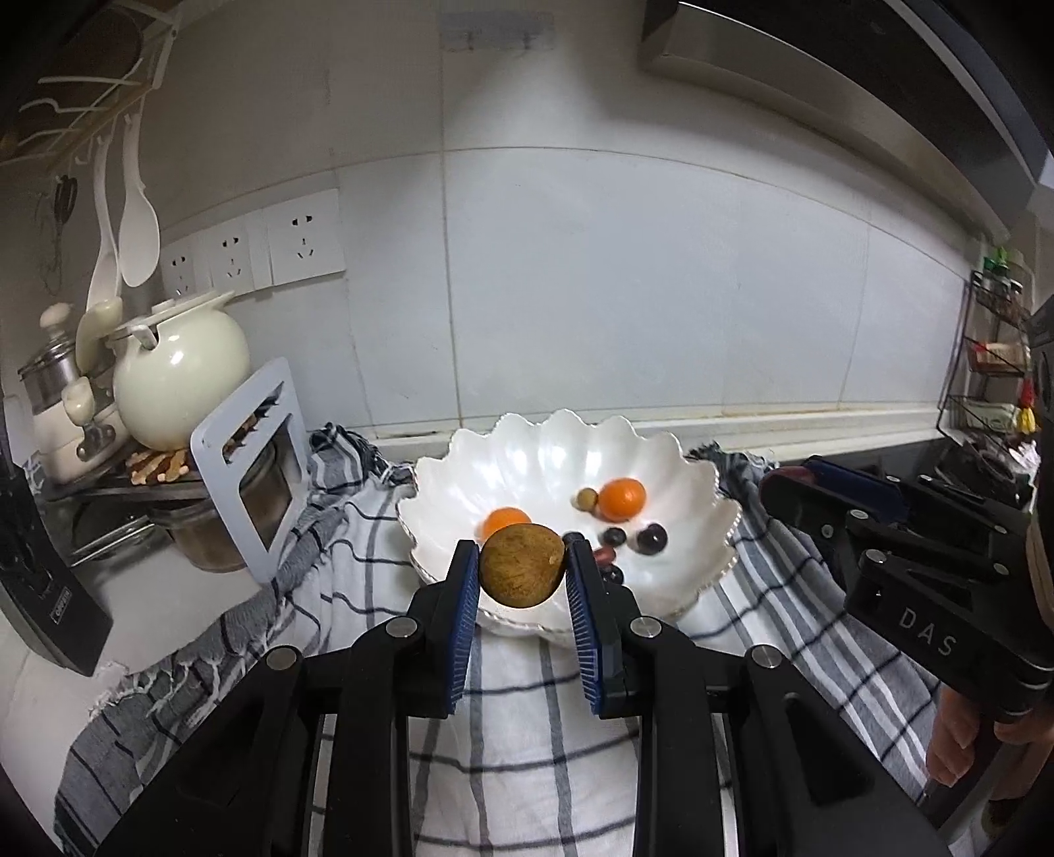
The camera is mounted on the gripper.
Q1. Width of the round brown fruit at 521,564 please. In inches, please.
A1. Edge to edge, the round brown fruit at 521,564 spans 1.0in.

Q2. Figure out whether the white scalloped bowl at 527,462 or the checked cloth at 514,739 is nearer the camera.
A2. Comparing the checked cloth at 514,739 with the white scalloped bowl at 527,462, the nearer to the camera is the checked cloth.

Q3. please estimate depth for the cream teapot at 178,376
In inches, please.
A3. The estimated depth of the cream teapot at 178,376 from the camera is 9.7in.

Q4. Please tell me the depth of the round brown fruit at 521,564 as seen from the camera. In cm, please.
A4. Along the camera's viewing axis, the round brown fruit at 521,564 is 11.0cm out.

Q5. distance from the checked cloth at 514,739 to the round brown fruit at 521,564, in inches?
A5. Measured point to point, the checked cloth at 514,739 and the round brown fruit at 521,564 are 7.3in apart.

